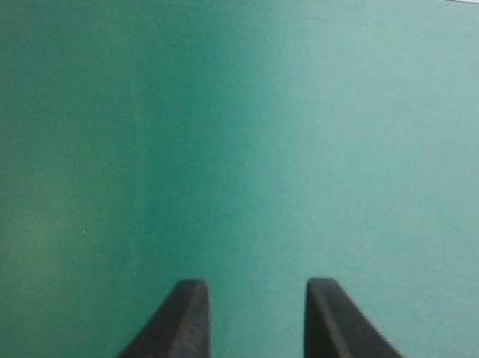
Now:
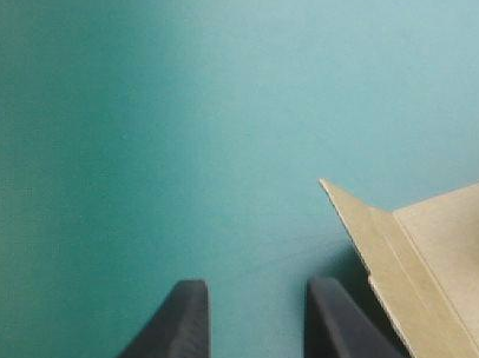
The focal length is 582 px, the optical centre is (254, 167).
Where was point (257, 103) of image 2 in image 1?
[374, 152]
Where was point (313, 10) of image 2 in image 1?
[436, 71]
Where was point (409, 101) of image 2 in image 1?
out of view
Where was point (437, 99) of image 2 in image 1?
out of view
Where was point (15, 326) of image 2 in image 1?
[136, 321]
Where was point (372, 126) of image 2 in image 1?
out of view
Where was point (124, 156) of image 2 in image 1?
[246, 182]
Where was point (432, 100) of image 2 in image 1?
out of view
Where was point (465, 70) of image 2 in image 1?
out of view
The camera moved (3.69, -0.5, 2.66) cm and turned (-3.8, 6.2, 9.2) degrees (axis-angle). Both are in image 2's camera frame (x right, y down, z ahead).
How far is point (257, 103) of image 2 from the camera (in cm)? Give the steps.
Match in image 1: (374, 152)
Lens distortion: small
Without the rotation = (374, 152) rotated by (3.8, -6.2, -9.2) degrees = (303, 100)
Disparity in x = 303 − 257 = 46 px
Pixels from centre = 303 − 254 = 49 px
Depth = (focal length × move right − pixels from centre × move ahead) / disparity = (582 × 3.69 − 49 × 2.66) / 46 = (2147.58 − 130.34) / 46 = 2017.24 / 46 = 43.9 cm
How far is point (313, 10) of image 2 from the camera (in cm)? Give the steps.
Match in image 1: (436, 71)
Lens distortion: small
Without the rotation = (436, 71) rotated by (3.8, -6.2, -9.2) degrees = (351, 11)
Disparity in x = 351 − 313 = 38 px
Pixels from centre = 351 − 254 = 97 px
Depth = (focal length × move right − pixels from centre × move ahead) / disparity = (582 × 3.69 − 97 × 2.66) / 38 = (2147.58 − 258.02) / 38 = 1889.56 / 38 = 49.7 cm
